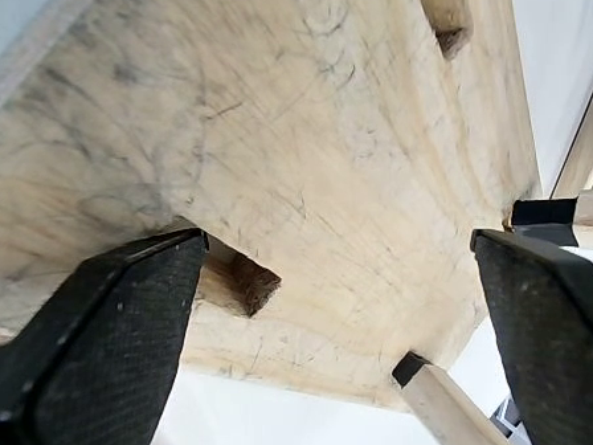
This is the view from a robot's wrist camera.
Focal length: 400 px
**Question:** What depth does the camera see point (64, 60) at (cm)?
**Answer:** 6.7

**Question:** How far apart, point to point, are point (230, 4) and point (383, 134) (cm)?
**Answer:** 5.7

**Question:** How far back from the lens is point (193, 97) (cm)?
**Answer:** 8.0

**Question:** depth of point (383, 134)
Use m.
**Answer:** 0.115

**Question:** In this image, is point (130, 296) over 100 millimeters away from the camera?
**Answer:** No

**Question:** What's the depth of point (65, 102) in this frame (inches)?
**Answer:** 2.7

